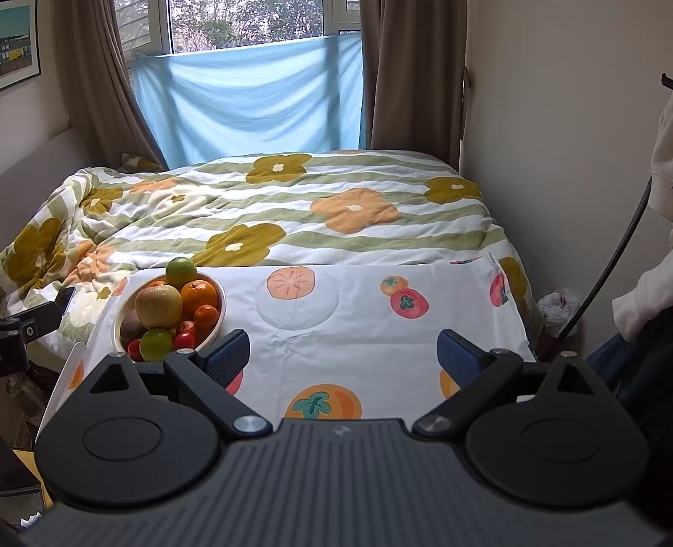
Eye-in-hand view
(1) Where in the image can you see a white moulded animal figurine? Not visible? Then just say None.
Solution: None
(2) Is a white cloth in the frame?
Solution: yes
